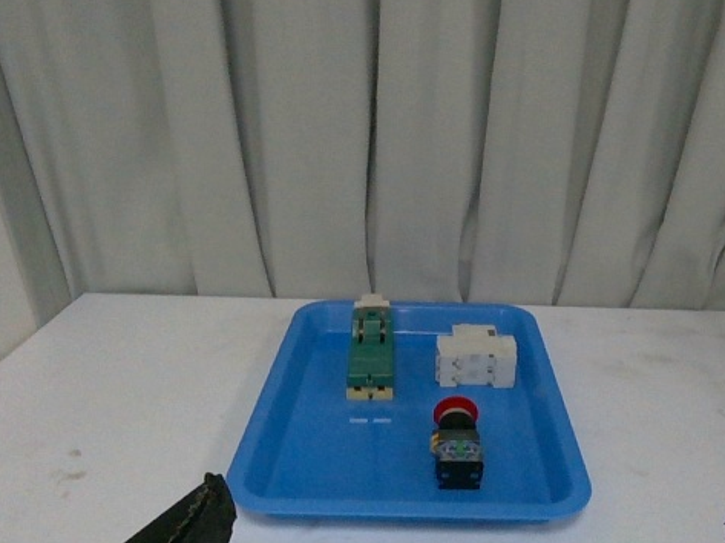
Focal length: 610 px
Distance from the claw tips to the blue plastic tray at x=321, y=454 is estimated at 42.7 centimetres.
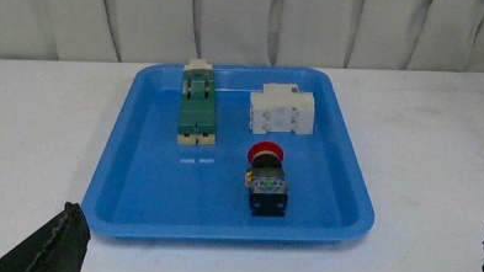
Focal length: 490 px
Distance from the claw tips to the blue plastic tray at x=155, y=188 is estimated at 42.5 centimetres.
